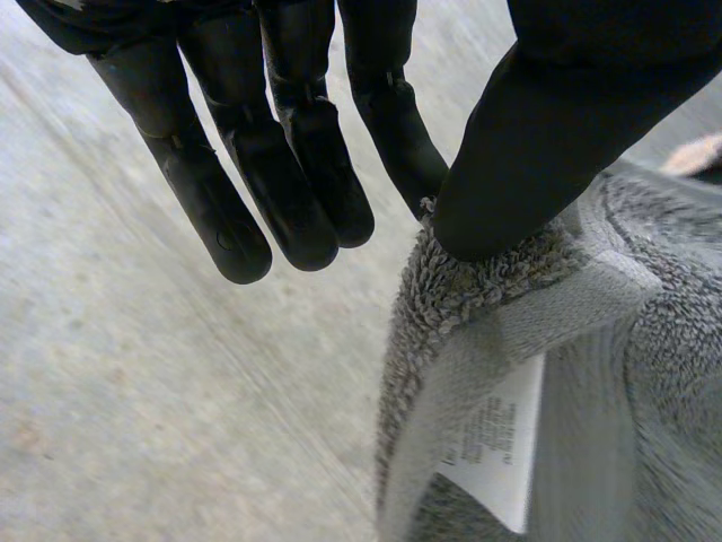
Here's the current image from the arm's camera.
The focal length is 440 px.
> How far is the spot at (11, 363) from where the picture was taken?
about 53.3 centimetres
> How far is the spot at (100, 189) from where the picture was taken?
about 61.3 centimetres
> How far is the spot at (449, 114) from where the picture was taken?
about 84.3 centimetres
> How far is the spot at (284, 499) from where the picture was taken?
about 59.6 centimetres
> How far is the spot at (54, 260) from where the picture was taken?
about 57.3 centimetres
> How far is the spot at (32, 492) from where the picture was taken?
about 51.2 centimetres
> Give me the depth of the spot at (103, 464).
about 53.9 centimetres
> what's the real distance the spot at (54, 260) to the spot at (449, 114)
about 69.1 centimetres
